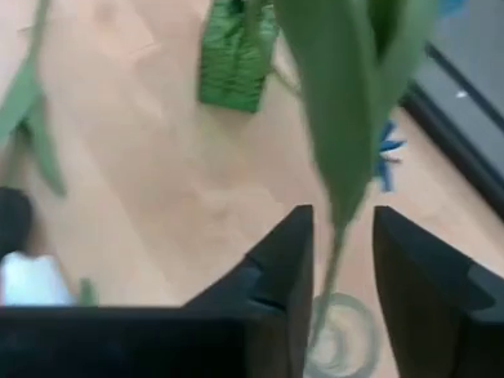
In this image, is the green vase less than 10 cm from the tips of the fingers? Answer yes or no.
no

